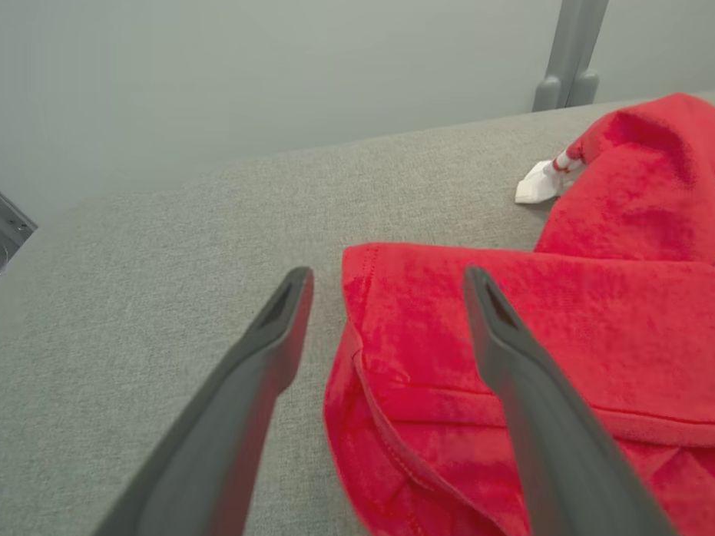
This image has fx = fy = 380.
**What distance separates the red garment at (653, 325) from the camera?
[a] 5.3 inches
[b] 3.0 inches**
a

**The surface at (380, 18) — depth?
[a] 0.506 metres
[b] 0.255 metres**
a

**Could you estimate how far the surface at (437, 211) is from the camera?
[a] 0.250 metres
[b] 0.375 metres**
a

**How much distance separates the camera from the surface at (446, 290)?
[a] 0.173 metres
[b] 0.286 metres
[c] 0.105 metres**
a

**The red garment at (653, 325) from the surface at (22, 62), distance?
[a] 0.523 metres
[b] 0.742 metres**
b

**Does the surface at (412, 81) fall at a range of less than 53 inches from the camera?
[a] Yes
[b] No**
a

